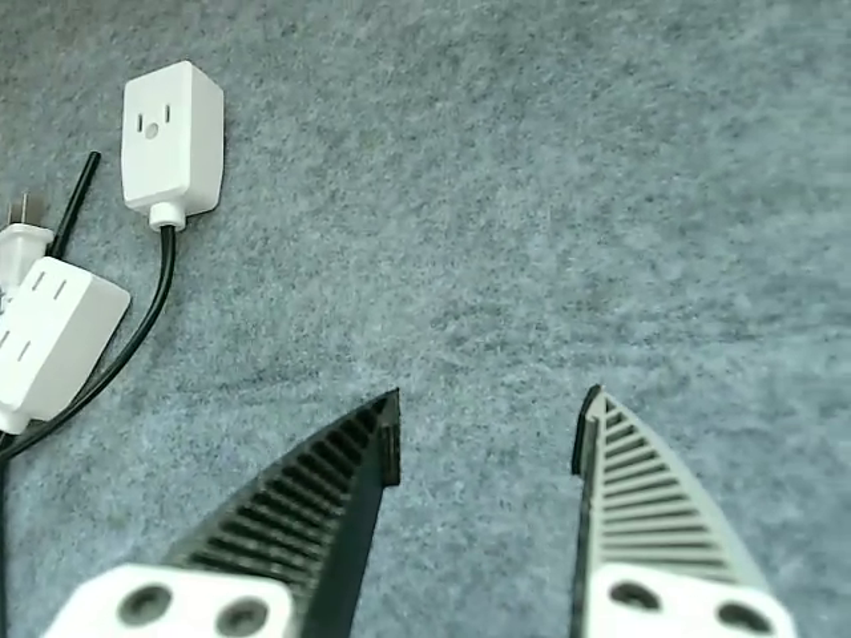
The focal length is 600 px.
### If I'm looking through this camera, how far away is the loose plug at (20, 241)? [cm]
It's about 21.5 centimetres away.

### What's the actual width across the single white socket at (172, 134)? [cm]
Looks like 3.3 centimetres.

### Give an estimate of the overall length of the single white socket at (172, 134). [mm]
56 millimetres end to end.

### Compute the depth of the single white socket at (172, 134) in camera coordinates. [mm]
That's 198 millimetres.

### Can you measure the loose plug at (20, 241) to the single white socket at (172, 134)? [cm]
Approximately 7.1 centimetres.

